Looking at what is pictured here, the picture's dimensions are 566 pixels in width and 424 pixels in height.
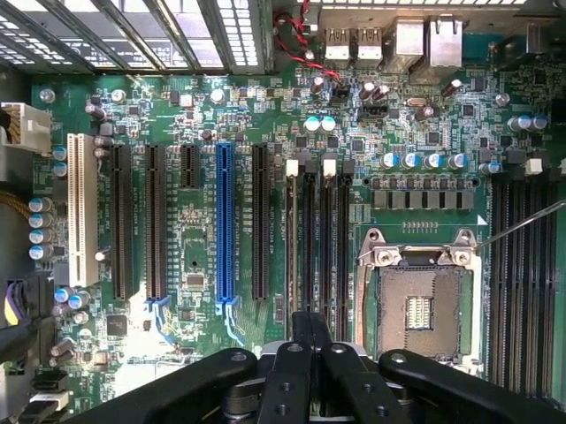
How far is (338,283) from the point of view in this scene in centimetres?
20.8

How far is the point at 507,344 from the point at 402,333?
0.066 m

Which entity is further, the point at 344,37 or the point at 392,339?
the point at 392,339

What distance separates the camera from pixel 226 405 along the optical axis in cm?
9.5

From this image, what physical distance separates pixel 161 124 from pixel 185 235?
2.67 inches

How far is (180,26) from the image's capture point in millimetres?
154

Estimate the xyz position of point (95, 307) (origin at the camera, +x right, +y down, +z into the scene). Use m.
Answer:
(-0.113, 0.056, 0.209)

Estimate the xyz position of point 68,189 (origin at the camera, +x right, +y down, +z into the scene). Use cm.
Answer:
(-11.9, -1.5, 19.2)

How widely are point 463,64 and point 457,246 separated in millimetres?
110

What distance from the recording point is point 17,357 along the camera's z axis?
6.05 inches

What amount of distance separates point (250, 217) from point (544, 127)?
18.2 cm

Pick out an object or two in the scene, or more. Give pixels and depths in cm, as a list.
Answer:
- bare processor socket (419, 305): 20.9 cm
- ram (291, 246): 20.8 cm

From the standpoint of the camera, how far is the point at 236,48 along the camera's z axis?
170 mm

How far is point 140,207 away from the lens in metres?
0.207

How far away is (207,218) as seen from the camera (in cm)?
20.9

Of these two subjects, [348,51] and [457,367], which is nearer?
[348,51]

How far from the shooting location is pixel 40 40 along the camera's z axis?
16.4cm
